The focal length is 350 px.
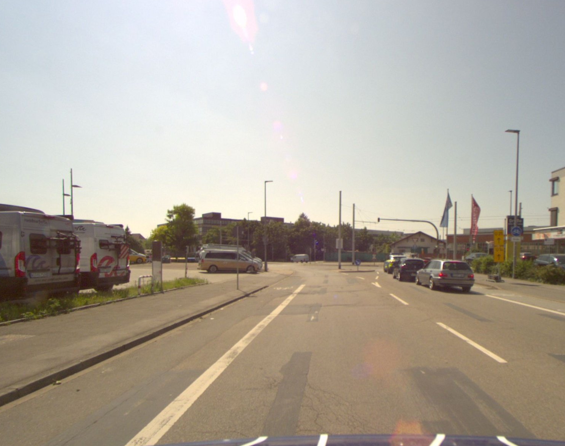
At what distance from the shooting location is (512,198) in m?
37.7

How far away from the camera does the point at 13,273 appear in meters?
8.95

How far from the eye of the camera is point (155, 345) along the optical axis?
23.3 feet

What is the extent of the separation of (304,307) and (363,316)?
2758 millimetres

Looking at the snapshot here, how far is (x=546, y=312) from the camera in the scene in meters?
9.37

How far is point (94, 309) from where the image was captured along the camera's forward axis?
1015cm

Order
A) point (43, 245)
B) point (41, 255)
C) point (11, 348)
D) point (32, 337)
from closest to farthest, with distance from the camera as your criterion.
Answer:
point (11, 348)
point (32, 337)
point (41, 255)
point (43, 245)

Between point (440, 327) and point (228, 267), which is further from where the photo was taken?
point (228, 267)

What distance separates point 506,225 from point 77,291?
2538 cm

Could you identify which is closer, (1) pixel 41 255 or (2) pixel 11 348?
(2) pixel 11 348

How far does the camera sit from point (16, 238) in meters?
9.09

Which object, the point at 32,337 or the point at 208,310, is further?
the point at 208,310

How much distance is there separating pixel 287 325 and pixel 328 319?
1255 millimetres

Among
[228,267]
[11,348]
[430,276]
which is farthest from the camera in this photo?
[228,267]

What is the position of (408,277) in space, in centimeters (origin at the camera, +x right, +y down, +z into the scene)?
(747, 321, 1924)

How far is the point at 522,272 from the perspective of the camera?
18.8 m

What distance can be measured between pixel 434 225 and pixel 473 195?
810 cm

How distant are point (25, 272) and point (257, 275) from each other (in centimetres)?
2031

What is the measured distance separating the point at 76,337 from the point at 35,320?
1848 mm

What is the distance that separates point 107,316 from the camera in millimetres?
9513

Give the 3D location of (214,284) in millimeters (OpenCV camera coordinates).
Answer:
(-3672, 3575, 20045)

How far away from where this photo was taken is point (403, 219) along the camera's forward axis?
45576 millimetres

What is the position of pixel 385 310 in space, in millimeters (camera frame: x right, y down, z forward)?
(3230, 2709, 10098)
